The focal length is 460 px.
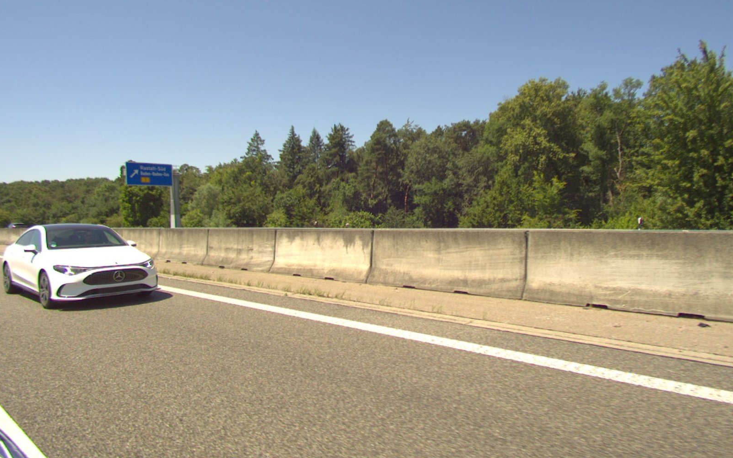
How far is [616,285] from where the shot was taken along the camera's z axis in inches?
272

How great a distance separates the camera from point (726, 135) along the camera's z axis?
73.4ft

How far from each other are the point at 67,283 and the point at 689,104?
27.5 metres

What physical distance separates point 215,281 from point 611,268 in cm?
857

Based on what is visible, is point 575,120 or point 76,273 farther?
point 575,120

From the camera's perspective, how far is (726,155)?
22510 millimetres

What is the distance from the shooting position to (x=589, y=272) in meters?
7.23

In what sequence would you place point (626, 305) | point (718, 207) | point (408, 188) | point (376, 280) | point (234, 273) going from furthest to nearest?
point (408, 188)
point (718, 207)
point (234, 273)
point (376, 280)
point (626, 305)

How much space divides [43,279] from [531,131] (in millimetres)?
56534

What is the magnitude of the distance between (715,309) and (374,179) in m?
71.5

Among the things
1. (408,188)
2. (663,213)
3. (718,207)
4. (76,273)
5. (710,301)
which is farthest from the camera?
(408,188)

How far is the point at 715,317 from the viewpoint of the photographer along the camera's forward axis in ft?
20.0

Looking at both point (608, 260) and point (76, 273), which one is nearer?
point (608, 260)

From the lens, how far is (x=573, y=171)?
205 ft

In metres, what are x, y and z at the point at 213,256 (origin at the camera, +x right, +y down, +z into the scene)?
(-4.83, 0.84, 14.48)

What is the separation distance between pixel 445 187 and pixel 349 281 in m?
61.4

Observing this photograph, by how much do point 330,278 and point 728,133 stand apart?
2352 centimetres

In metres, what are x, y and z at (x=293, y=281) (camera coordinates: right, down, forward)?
(-1.73, 1.22, 10.91)

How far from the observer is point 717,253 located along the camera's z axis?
619 centimetres

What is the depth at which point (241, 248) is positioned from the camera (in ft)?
44.2

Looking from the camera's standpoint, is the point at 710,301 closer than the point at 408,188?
Yes

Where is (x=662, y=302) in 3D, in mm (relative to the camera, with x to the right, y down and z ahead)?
(4187, 1000, 6511)

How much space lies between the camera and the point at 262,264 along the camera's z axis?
12750mm
